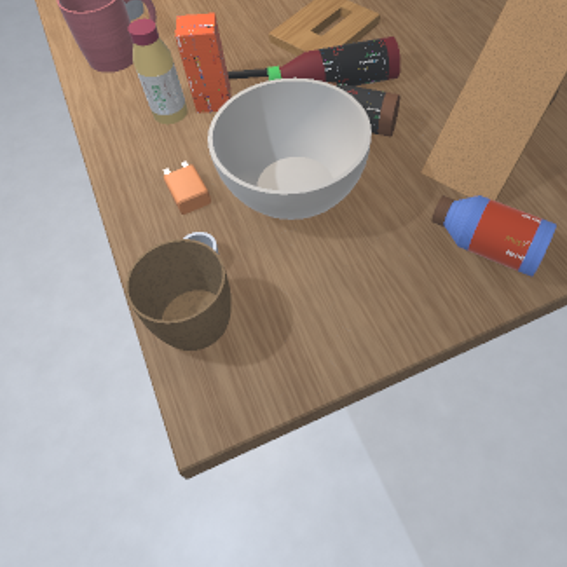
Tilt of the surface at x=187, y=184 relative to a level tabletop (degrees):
0
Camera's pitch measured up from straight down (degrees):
32
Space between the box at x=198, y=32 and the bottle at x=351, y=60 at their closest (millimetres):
51
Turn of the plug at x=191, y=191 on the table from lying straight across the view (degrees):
64
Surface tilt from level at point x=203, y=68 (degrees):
90
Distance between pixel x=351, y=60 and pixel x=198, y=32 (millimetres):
187
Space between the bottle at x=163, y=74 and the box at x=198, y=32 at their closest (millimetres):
12
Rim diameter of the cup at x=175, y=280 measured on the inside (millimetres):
82
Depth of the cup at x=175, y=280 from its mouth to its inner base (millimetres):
74
